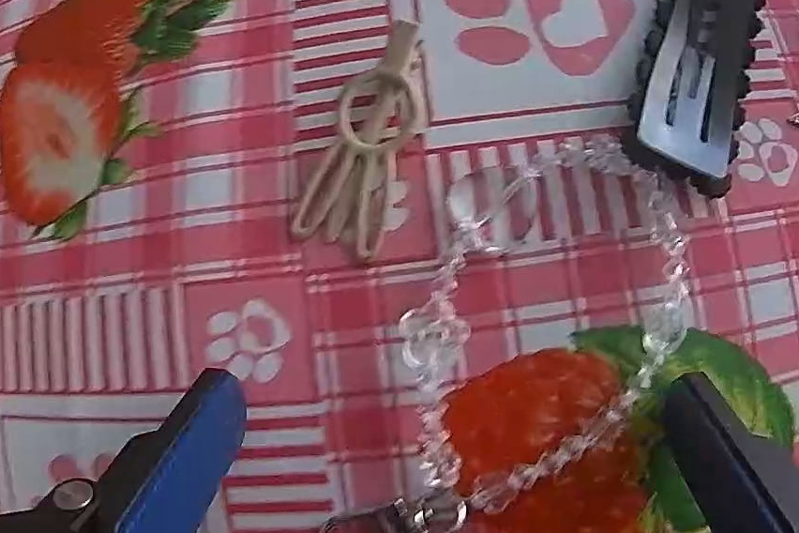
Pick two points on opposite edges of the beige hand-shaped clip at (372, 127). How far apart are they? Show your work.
Actual span ≈ 5.5 cm
Edges: (331, 241), (413, 20)
Span in the image = sqrt((413 - 331)^2 + (241 - 20)^2) = 236 px
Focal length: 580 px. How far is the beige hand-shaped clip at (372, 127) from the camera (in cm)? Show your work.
Distance = focal length * actual span / span in the image = 580 * 5.5 / 236 = 13.5 cm
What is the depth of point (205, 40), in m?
0.140
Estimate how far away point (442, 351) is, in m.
0.120
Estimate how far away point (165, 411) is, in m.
0.117
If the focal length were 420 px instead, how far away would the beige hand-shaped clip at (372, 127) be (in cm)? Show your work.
Distance = focal length * actual span / span in the image = 420 * 5.5 / 236 = 9.8 cm
